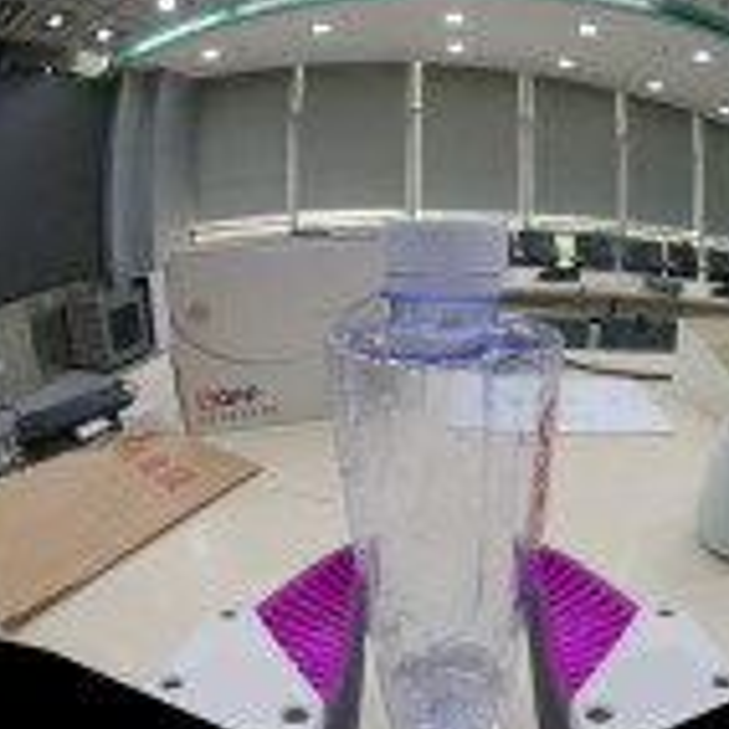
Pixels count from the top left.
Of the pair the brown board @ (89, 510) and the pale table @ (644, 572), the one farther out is the brown board.
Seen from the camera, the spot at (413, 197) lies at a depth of 4962 mm.
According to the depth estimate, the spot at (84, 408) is 539 mm from the camera.
